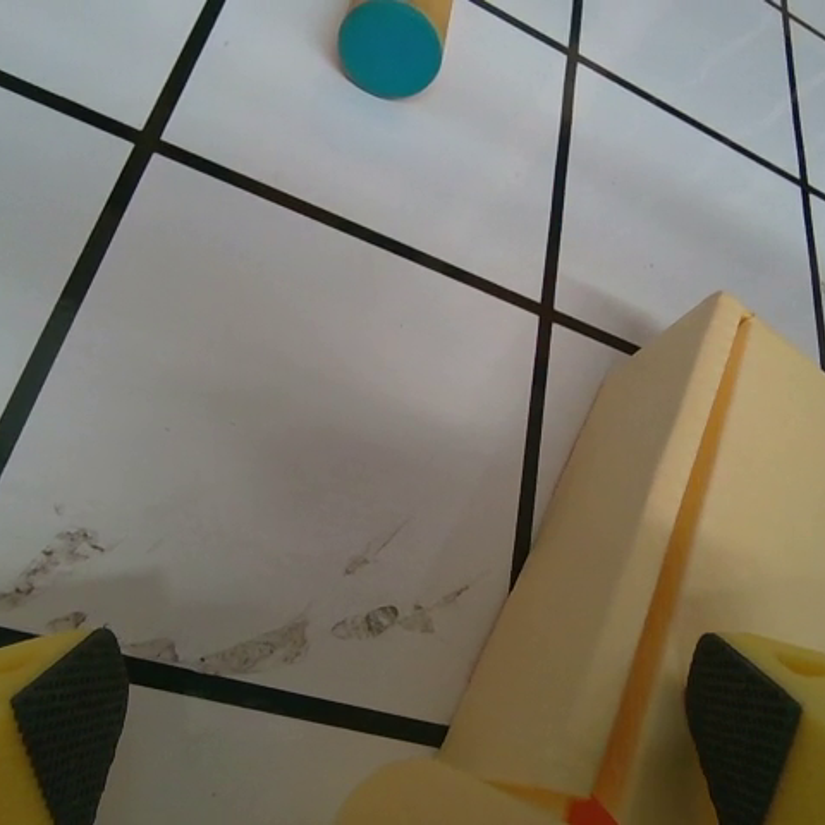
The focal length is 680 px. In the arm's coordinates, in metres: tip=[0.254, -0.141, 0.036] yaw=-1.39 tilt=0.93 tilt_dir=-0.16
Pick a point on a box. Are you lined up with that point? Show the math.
Box: at (710, 533)
Going straight down, the gripper lands at: (333, 672)
Gap right in the picture ≈ 0.049 m
Gap up in the picture ≈ 0.020 m
Picture right, in the arm's axes = (cos(yaw), sin(yaw)) = (cos(-1.39), sin(-1.39)) = (0.180, -0.984)
Picture up, in the arm's axes = (-sin(yaw), cos(yaw)) = (0.984, 0.180)
Move = gap right × picture right + gap up × picture up = 0.049 × (0.180, -0.984) + 0.020 × (0.984, 0.180) = (0.028, -0.045) m
Target = tip + move = (0.254, -0.141) + (0.028, -0.045) = (0.282, -0.186) m
Length of the move = √(0.028² + (-0.045)²) = 0.053 m
Lined up (within 0.02 m)? 0.053 ≥ 0.02, so no
